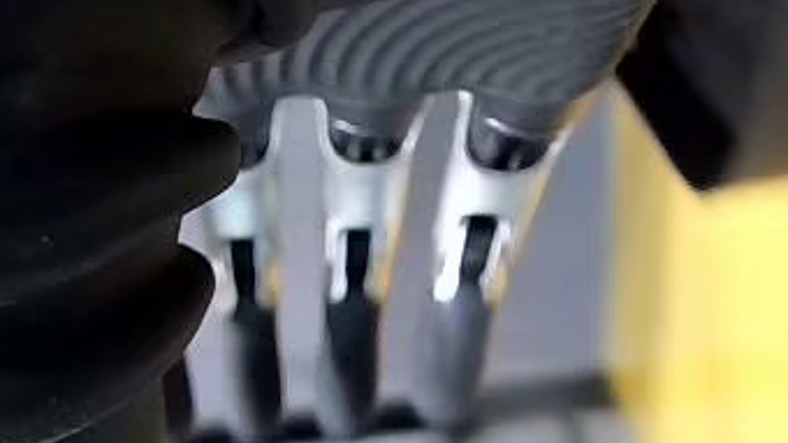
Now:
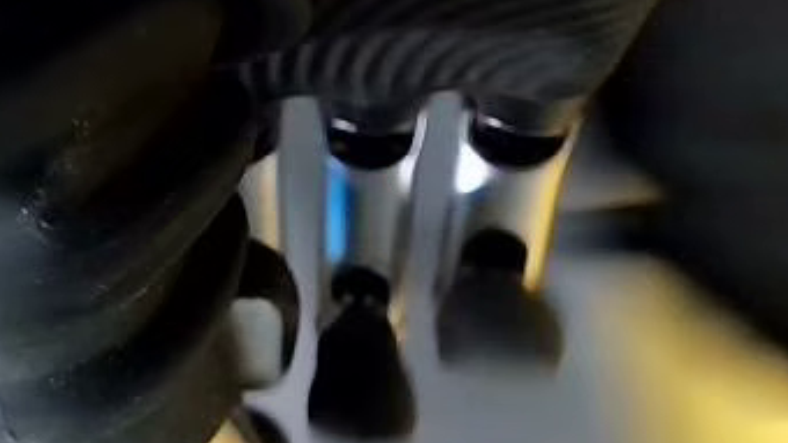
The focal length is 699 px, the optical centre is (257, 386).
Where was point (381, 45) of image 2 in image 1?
on the gripper
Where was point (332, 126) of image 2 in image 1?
on the gripper
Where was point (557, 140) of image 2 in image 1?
on the gripper
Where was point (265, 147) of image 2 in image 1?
on the gripper
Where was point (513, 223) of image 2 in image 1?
moved
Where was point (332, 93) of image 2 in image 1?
on the gripper
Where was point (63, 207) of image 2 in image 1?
on the gripper
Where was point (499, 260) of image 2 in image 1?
moved
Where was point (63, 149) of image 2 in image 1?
on the gripper
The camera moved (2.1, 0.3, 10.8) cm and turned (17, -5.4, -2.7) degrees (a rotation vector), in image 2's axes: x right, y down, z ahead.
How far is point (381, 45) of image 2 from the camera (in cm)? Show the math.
Same point in image 1: it moves with the camera, so can't triangulate
Depth by eye ≈ 7.8 cm
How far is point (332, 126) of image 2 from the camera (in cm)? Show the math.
Same point in image 1: it moves with the camera, so can't triangulate
Depth by eye ≈ 12.2 cm
